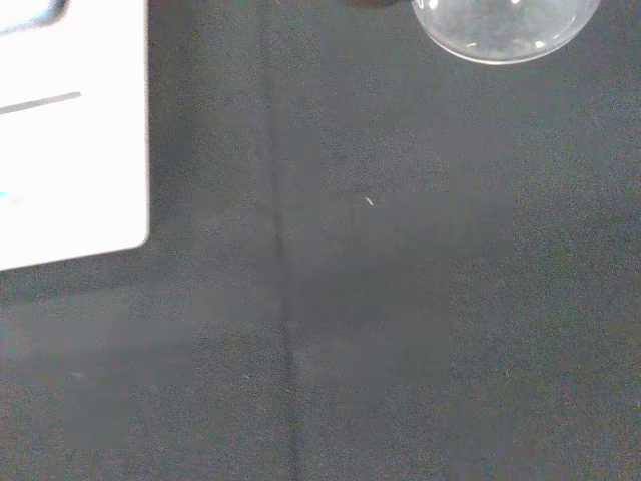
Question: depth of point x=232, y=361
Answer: 280 mm

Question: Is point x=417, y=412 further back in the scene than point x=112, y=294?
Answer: nope

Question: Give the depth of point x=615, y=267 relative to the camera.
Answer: 268 mm

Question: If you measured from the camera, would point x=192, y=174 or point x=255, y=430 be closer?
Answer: point x=255, y=430

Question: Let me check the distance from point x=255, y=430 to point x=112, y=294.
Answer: 100 mm

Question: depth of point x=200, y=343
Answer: 286 mm

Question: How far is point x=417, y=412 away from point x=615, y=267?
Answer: 107 mm

